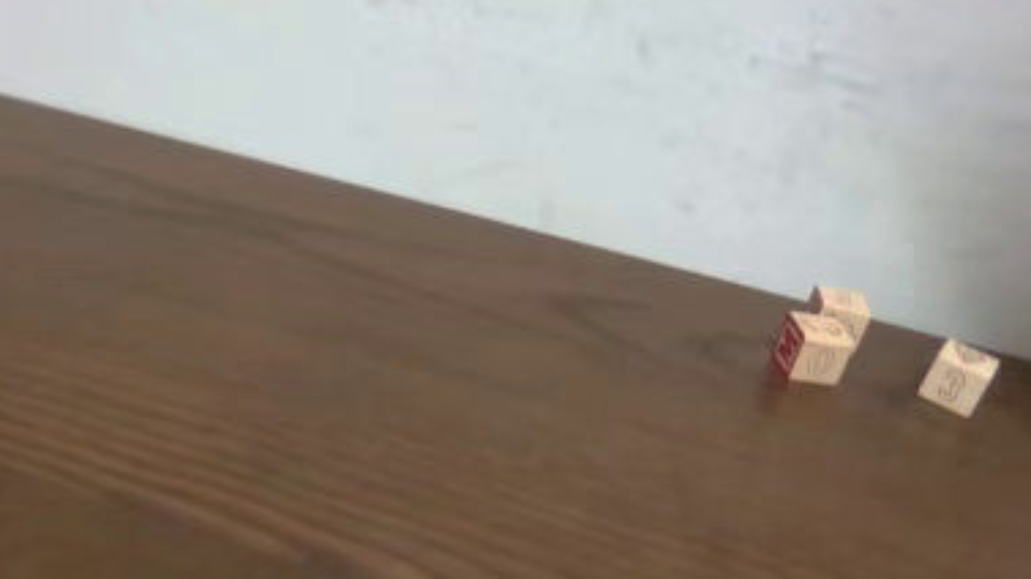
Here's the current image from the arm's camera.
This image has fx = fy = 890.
### For a 9 centimeters opening, is the white block located at (814, 345) narrow enough?
Yes.

### What's the range from the camera to the white block located at (814, 345)?
49.5 centimeters.

